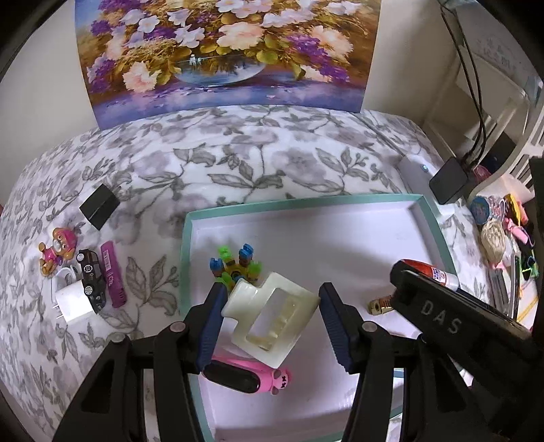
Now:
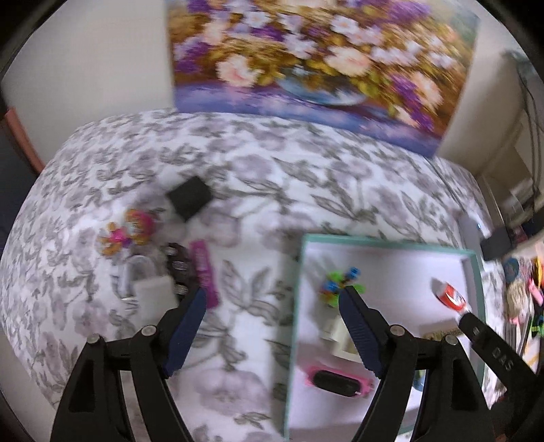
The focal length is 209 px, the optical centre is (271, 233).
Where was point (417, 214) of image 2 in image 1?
[339, 167]
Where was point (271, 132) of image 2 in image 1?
[175, 125]
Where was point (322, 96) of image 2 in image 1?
[221, 77]
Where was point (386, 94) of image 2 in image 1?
[287, 56]
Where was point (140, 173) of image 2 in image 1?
[68, 196]
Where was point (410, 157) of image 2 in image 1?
[331, 115]
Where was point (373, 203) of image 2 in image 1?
[279, 167]
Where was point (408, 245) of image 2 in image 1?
[319, 201]
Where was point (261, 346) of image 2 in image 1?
hidden
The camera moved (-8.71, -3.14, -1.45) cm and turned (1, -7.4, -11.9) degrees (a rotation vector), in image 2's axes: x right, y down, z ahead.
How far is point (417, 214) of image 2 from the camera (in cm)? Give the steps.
In image 1: (339, 167)
Lens distortion: too large to triangulate
Estimated depth ~ 27.1 cm
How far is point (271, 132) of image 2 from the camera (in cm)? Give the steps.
In image 1: (175, 125)
Lens distortion: too large to triangulate
Estimated depth ~ 34.3 cm
